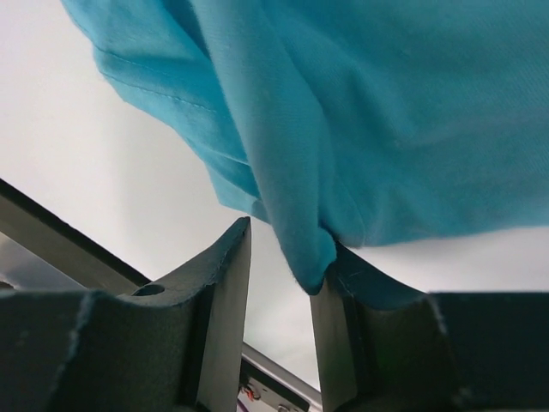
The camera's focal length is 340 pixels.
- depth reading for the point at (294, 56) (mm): 98
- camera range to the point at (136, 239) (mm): 242
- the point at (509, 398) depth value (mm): 29
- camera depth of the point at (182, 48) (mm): 106
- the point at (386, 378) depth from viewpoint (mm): 48
